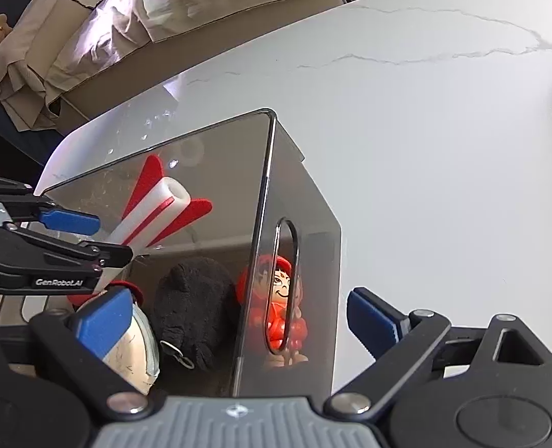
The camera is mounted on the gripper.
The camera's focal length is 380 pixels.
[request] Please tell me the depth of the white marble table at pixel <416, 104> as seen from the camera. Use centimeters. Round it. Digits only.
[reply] 36
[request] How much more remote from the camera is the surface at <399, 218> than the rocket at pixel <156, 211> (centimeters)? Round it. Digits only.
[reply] 5
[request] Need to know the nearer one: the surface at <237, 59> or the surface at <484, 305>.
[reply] surface at <484, 305>
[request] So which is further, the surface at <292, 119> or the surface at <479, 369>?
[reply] surface at <292, 119>
